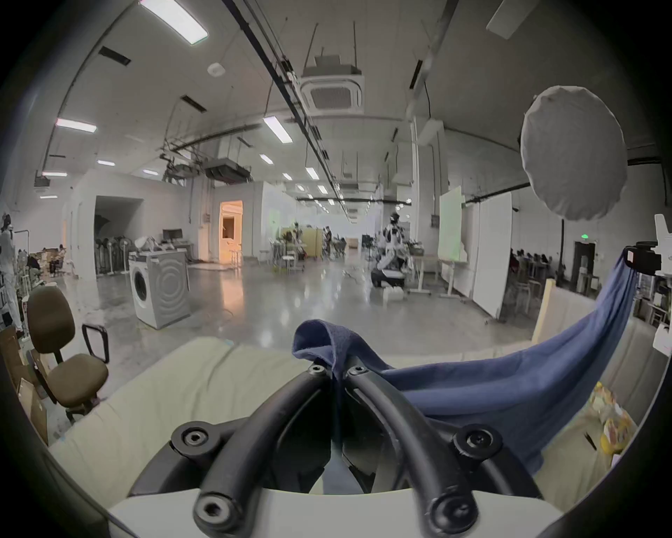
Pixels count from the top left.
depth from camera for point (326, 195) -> 7.16 m
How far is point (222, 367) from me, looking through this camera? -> 0.66 m
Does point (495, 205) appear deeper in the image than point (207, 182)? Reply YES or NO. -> NO
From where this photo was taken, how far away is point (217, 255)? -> 6.32 m
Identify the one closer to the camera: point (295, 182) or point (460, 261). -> Point (460, 261)
